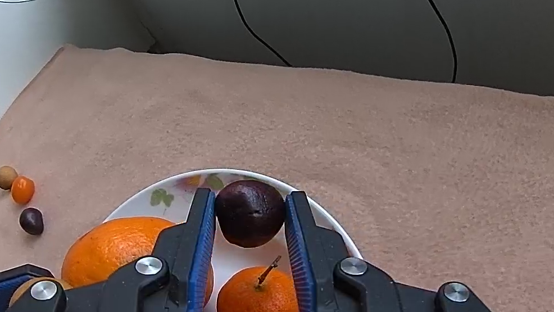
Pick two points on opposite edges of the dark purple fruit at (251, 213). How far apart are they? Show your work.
Actual span: about 2.4 cm
Opposite edges: (239, 179), (263, 244)
Span in pixels = sqrt((263 - 239)^2 + (244 - 179)^2) = 69 px
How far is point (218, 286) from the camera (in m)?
0.168
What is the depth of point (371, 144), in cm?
18.8
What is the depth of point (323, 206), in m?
0.178
